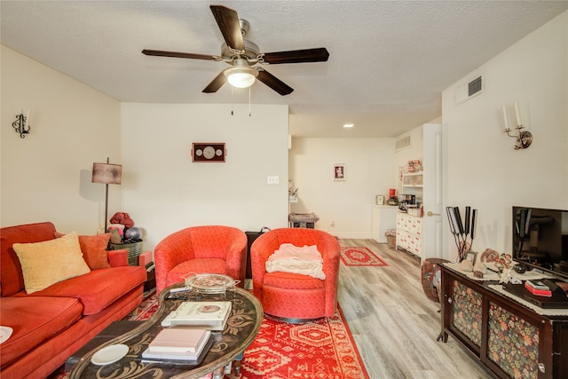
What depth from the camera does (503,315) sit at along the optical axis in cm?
145

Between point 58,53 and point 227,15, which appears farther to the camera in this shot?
point 58,53

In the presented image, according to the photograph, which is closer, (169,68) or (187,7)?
(187,7)

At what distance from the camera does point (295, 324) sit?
7.18ft

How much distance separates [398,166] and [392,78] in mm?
3412

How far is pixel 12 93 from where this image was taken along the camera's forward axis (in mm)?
2117

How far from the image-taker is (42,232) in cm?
205

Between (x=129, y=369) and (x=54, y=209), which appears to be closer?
(x=129, y=369)

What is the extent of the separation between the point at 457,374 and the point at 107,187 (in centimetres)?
391

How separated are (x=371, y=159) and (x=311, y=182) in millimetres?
1561

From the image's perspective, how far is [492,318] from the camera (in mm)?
1521

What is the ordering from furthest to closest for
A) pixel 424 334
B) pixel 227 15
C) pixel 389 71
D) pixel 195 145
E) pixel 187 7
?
pixel 195 145 > pixel 389 71 > pixel 424 334 > pixel 187 7 > pixel 227 15

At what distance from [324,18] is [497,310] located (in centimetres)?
227

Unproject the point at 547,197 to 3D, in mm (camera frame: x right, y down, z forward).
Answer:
(1943, 59, 1723)

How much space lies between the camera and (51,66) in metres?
2.40

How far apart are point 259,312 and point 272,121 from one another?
106 inches

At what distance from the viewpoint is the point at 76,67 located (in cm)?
244

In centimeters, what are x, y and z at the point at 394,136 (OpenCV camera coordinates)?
(264, -127, 557)

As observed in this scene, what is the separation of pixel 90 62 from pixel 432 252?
14.4ft

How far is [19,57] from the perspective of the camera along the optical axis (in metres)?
2.16

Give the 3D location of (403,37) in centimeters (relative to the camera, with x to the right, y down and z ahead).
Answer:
(96, -122, 187)

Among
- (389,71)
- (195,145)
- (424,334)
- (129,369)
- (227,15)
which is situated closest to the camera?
(129,369)

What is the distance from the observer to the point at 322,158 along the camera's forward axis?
18.9ft
